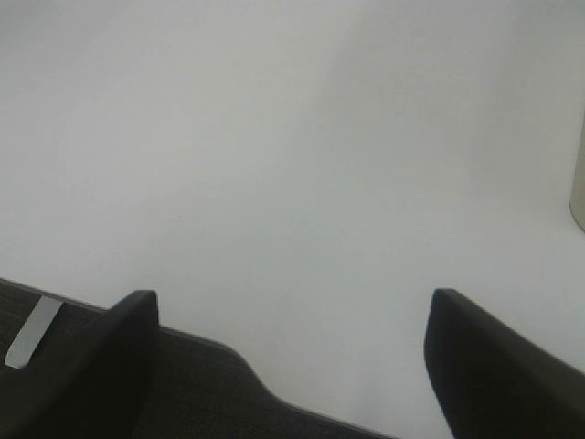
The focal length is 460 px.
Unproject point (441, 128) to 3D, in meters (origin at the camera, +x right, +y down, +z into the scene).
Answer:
(0.142, -0.072, 0.438)

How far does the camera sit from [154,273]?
0.371 meters

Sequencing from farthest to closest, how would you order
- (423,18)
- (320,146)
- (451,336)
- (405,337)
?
1. (423,18)
2. (320,146)
3. (405,337)
4. (451,336)

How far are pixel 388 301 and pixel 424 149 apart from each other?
155mm

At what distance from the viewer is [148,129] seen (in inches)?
17.85

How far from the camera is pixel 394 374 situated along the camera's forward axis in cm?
32.1

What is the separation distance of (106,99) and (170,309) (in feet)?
0.811

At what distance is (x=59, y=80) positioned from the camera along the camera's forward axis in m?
0.495

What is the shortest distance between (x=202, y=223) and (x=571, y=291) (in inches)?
11.63

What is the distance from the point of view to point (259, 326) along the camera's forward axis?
0.344 m

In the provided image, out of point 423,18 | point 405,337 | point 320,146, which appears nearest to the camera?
point 405,337

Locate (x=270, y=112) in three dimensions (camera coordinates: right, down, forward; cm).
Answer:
(-2.3, -9.1, 45.9)

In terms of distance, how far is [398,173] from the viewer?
413 mm

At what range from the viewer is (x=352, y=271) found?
14.33 inches

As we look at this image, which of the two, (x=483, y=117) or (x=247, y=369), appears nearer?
(x=247, y=369)

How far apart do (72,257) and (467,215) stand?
0.331 metres

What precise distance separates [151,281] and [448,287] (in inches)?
9.19

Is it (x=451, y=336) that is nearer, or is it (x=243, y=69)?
(x=451, y=336)

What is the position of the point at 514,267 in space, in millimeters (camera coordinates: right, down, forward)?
(173, 50, 360)

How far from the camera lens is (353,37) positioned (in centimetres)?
51.4

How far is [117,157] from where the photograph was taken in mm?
436

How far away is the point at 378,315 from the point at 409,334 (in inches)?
1.00

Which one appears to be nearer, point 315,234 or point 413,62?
point 315,234
